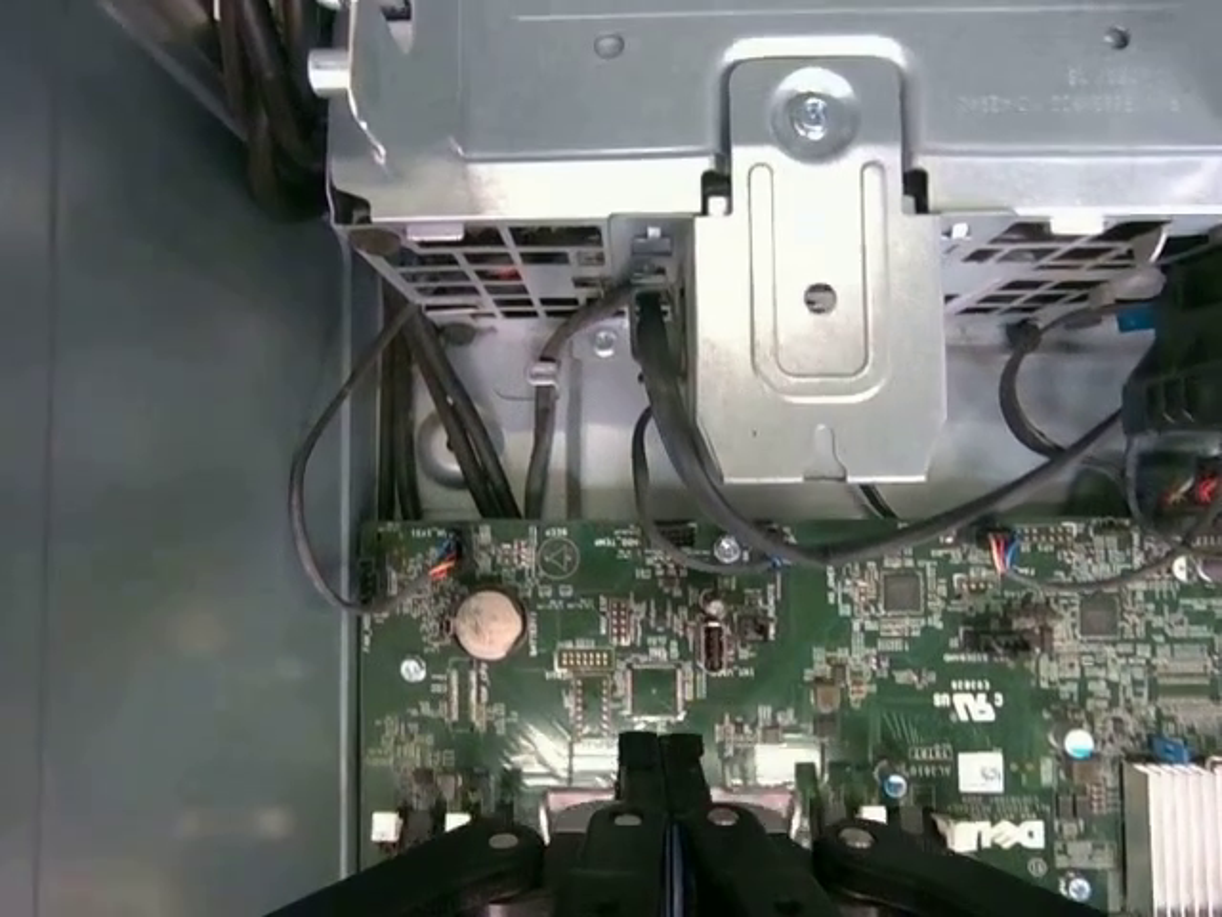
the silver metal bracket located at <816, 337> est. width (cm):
4.7
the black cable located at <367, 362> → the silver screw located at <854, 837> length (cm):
16.6
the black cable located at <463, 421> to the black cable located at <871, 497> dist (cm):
12.8
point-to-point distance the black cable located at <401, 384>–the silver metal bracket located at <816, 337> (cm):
14.5
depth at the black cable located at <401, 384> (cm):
24.4
